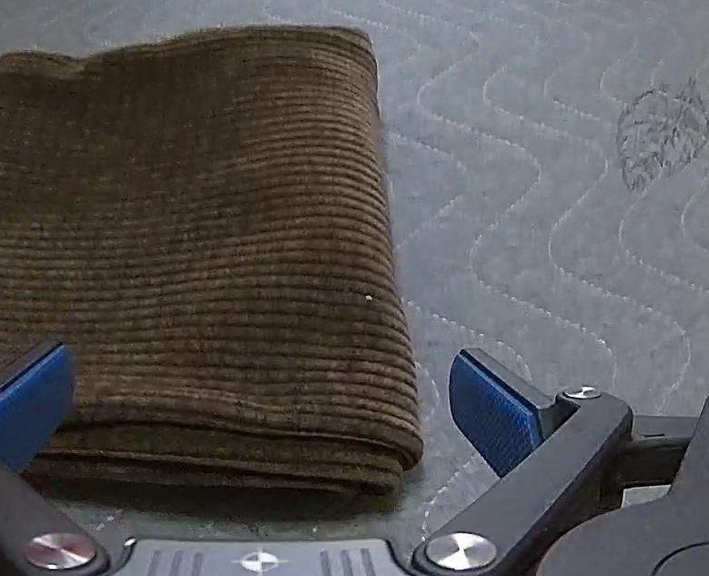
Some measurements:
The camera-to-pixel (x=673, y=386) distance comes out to 36.6 cm.
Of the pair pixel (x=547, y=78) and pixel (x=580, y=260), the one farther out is pixel (x=547, y=78).
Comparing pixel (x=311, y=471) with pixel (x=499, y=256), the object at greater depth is pixel (x=499, y=256).
